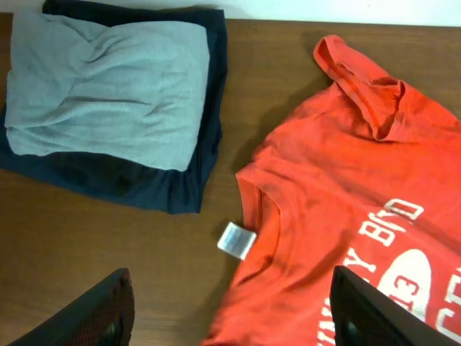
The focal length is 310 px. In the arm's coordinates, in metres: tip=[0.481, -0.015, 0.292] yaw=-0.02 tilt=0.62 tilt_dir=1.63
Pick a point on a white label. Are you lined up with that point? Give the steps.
White label: pixel (236, 240)
Where the gripper would land if it went straight down: (246, 239)
Gap right in the picture ≈ -0.012 m
Gap up in the picture ≈ -0.001 m
Picture right, in the arm's axes = (cos(yaw), sin(yaw)) = (cos(-0.02), sin(-0.02)) = (1.000, -0.020)
Picture up, in the arm's axes = (-sin(yaw), cos(yaw)) = (0.020, 1.000)
Move = gap right × picture right + gap up × picture up = -0.012 × (1.000, -0.020) + (-0.001) × (0.020, 1.000) = (-0.012, -0.001) m
New position = tip + move = (0.481, -0.015) + (-0.012, -0.001) = (0.469, -0.016) m
Distance to move = √((-0.012)² + (-0.001)²) = 0.012 m
Lined up (within 0.02 m)? 0.012 < 0.02, so yes
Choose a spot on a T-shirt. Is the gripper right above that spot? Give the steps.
T-shirt: pixel (388, 195)
Where the gripper would land if it went straight down: (246, 239)
Gap right in the picture ≈ 0.177 m
Gap up in the picture ≈ 0.055 m
Picture right, in the arm's axes = (cos(yaw), sin(yaw)) = (cos(-0.02), sin(-0.02)) = (1.000, -0.020)
Picture up, in the arm's axes = (-sin(yaw), cos(yaw)) = (0.020, 1.000)
Move = gap right × picture right + gap up × picture up = 0.177 × (1.000, -0.020) + 0.055 × (0.020, 1.000) = (0.178, 0.051) m
New position = tip + move = (0.481, -0.015) + (0.178, 0.051) = (0.659, 0.036) m
Distance to move = √(0.178² + 0.051²) = 0.185 m
Lined up (within 0.02 m)? 0.185 ≥ 0.02, so no
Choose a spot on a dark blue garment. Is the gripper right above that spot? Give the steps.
Dark blue garment: pixel (104, 177)
Where the gripper would land if it went straight down: (246, 239)
Gap right in the picture ≈ -0.164 m
Gap up in the picture ≈ 0.072 m
Picture right, in the arm's axes = (cos(yaw), sin(yaw)) = (cos(-0.02), sin(-0.02)) = (1.000, -0.020)
Picture up, in the arm's axes = (-sin(yaw), cos(yaw)) = (0.020, 1.000)
Move = gap right × picture right + gap up × picture up = -0.164 × (1.000, -0.020) + 0.072 × (0.020, 1.000) = (-0.163, 0.075) m
New position = tip + move = (0.481, -0.015) + (-0.163, 0.075) = (0.318, 0.060) m
Distance to move = √((-0.163)² + 0.075²) = 0.179 m
Lined up (within 0.02 m)? 0.179 ≥ 0.02, so no
